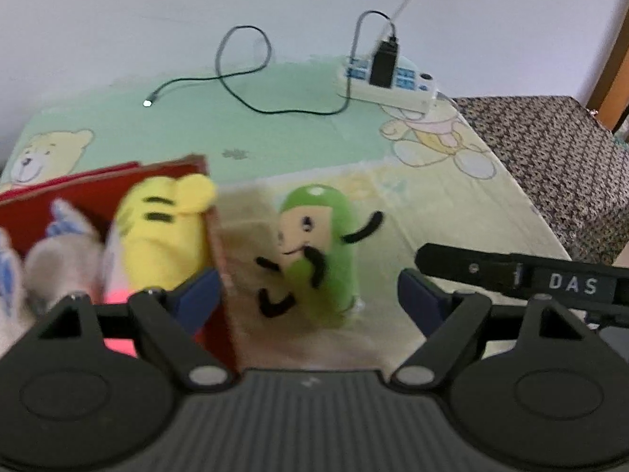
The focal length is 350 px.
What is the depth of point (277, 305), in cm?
31.3
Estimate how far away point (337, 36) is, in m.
0.631
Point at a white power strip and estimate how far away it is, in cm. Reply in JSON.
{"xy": [414, 93], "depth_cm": 53.9}
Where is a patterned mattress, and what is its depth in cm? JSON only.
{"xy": [587, 187], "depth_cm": 66.0}
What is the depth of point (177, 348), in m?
0.067
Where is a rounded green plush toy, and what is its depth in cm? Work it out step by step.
Position in the image: (319, 232)
Opposite edges: (298, 304), (335, 189)
Apparent size = sqrt((335 - 298)^2 + (304 - 189)^2) = 121 px
Physical size: about 10.9 cm
Distance = focal length * physical size / apparent size = 350 * 10.9 / 121 = 31.5 cm
